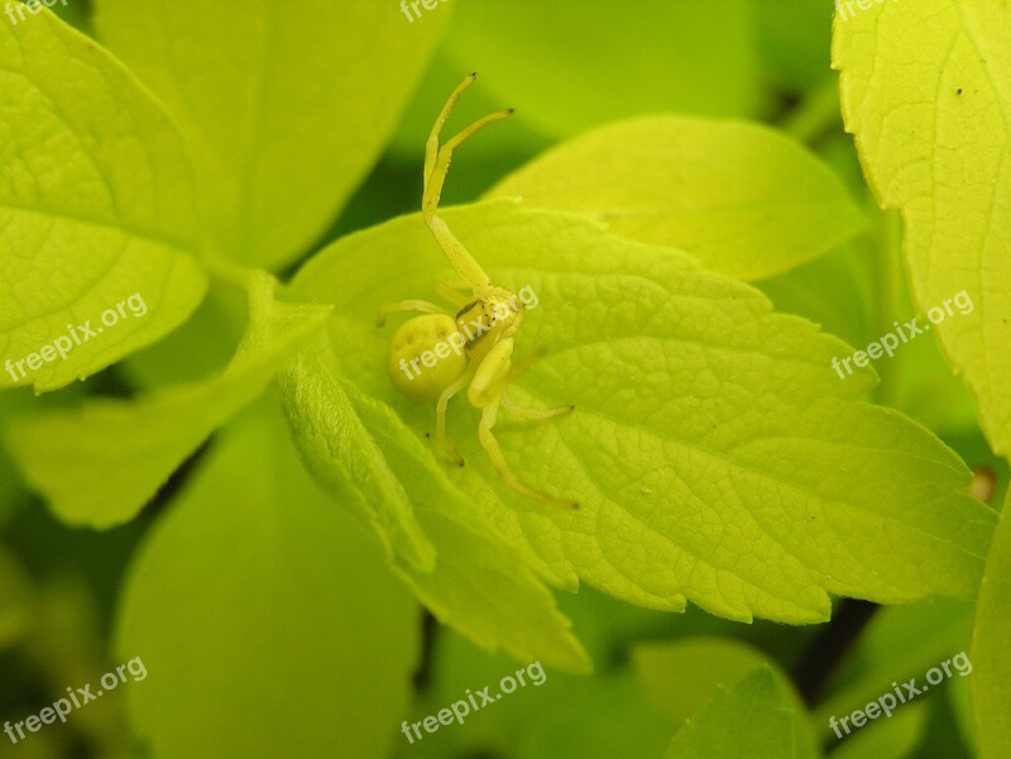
How long is the green leaf at column 662, row 429 physically in centimetres? Roughly 3 cm
Camera-to-green leaf at column 662, row 429 range in centimetres? Roughly 6 cm
Tell me the distance from the viewpoint to the crab spider at column 456, row 332. (in centimetres) Roughly 7 cm
